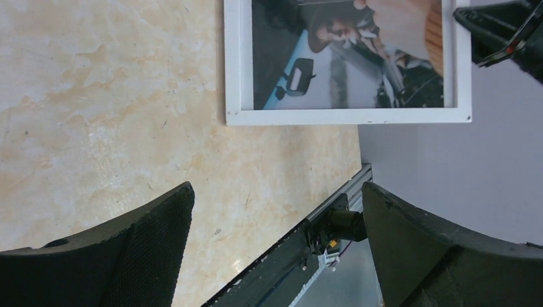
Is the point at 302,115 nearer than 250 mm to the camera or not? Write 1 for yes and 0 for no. 0
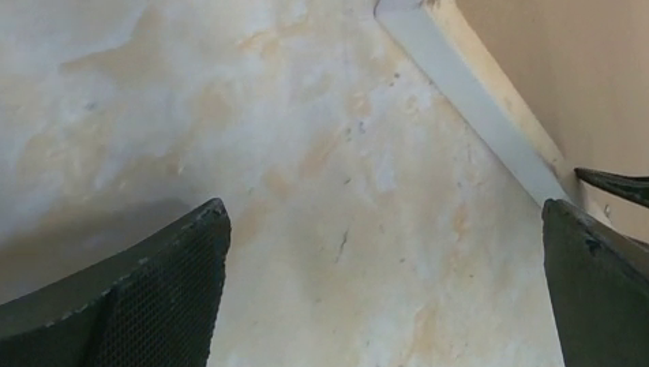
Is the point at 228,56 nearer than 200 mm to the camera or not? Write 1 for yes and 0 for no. 1
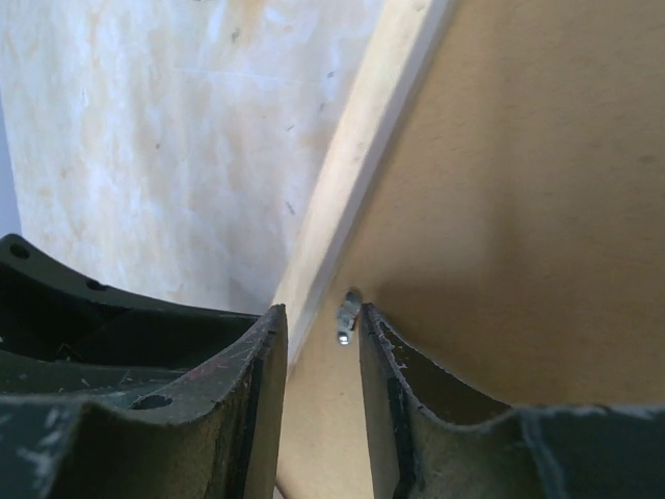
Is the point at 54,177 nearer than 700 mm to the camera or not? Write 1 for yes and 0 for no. 1
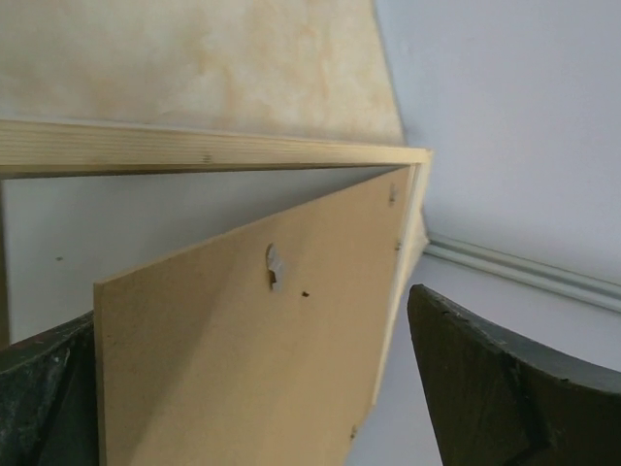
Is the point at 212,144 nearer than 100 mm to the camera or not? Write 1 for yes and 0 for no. 0
